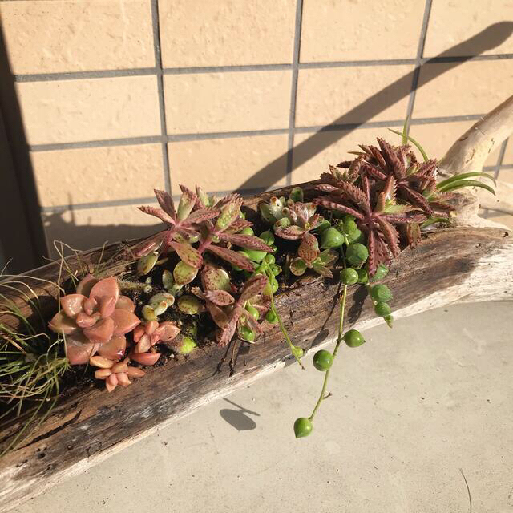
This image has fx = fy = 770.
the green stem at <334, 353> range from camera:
18.7 in
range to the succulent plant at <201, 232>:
18.2 in
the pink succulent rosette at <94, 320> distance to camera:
16.8 in
